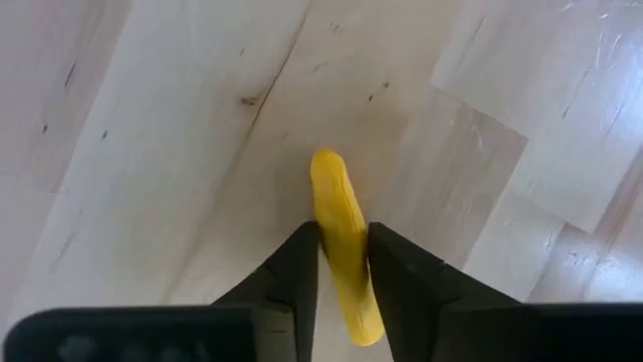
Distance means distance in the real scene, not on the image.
The straight-line distance between the point at [32, 164] and the point at [562, 181] is 174 millimetres.
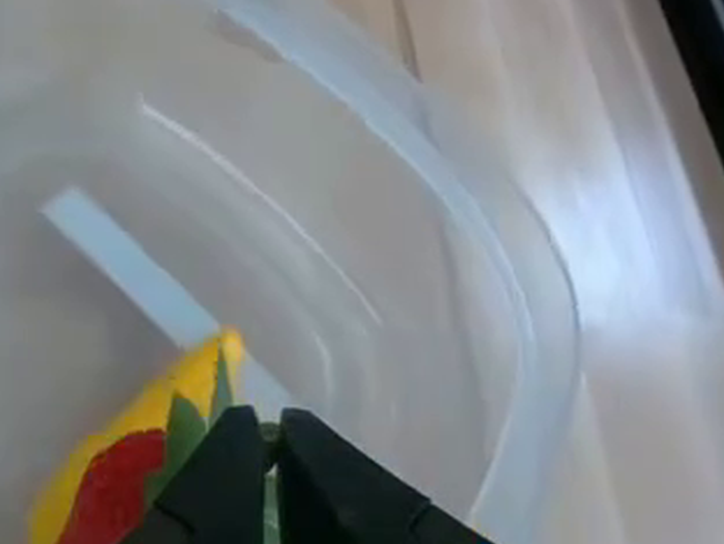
The straight-line distance between the point at [331, 399] and the point at [542, 422] is 67 millimetres.
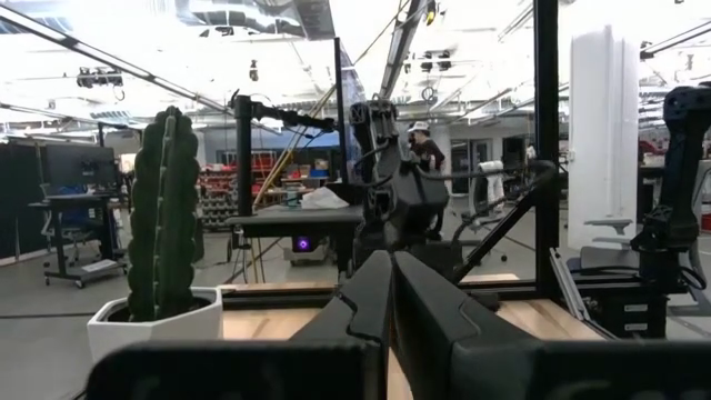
The straight-line distance between the point at [50, 155] and the point at [448, 140] is 4573 millimetres.
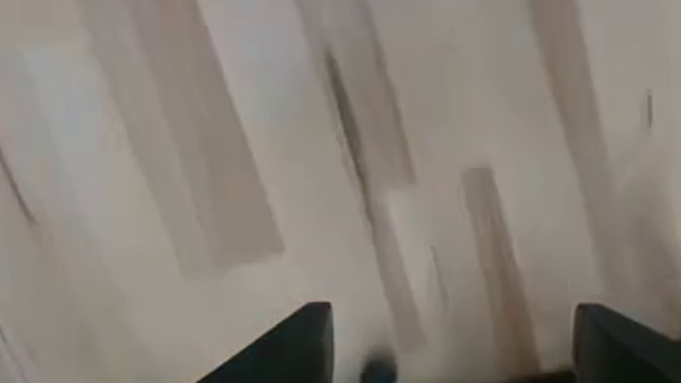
The straight-line distance between the point at [636, 36] and the point at [338, 22] is 133 millimetres.
